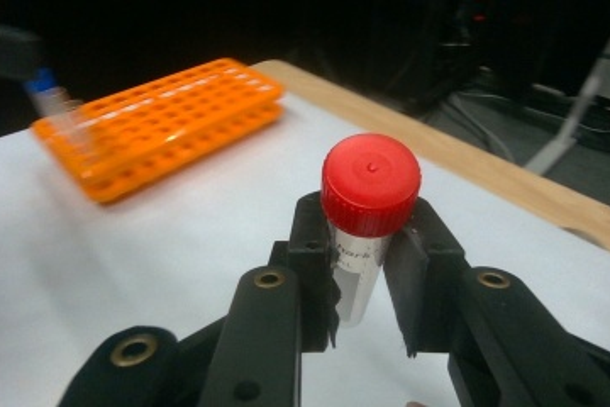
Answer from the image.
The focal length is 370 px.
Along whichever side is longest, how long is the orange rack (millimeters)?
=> It measures roughly 236mm.
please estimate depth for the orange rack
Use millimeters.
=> It's roughly 370mm from the lens.
